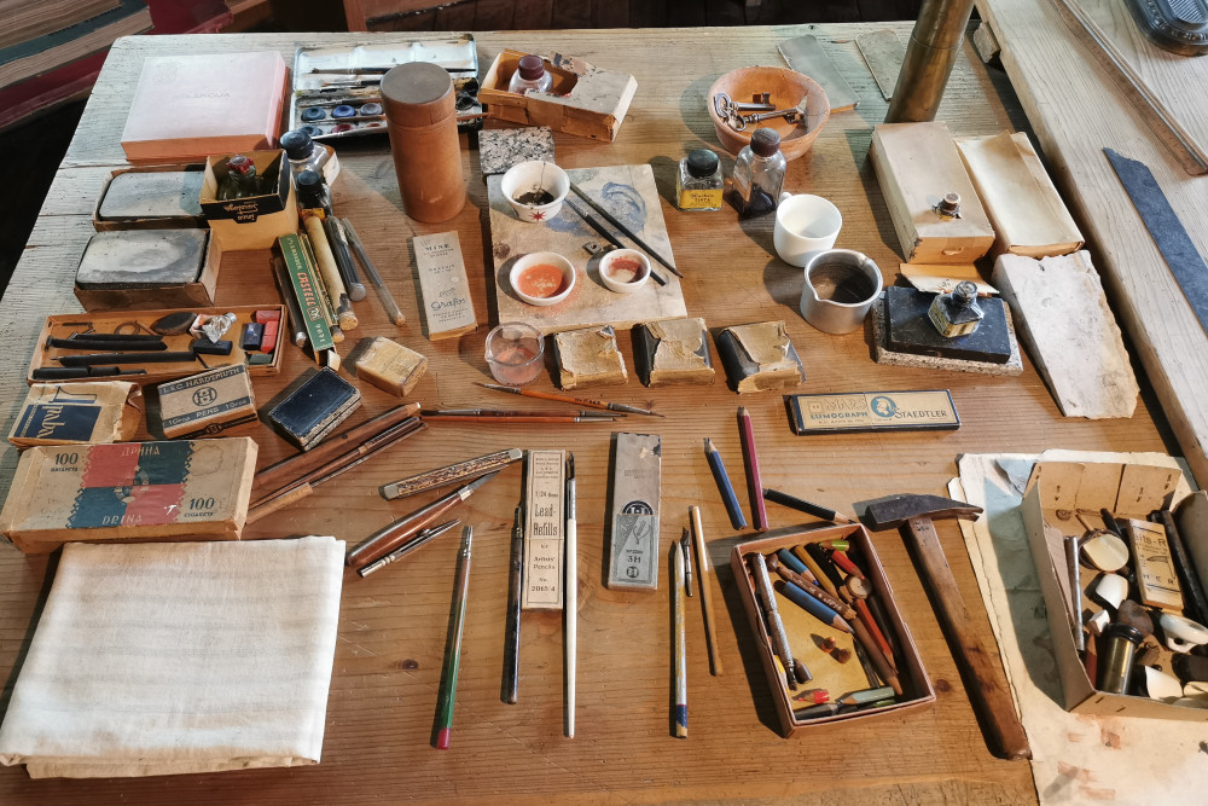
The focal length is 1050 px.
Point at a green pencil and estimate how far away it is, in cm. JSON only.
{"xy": [453, 647], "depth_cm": 76.4}
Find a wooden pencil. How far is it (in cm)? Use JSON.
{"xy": [679, 637], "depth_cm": 77.4}
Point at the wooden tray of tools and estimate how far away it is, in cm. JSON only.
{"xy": [144, 328], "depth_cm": 91.0}
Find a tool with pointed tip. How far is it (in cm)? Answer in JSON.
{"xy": [954, 609], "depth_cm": 79.3}
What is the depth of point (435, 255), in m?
0.989
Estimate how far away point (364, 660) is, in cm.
76.7
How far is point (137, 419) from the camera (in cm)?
87.0
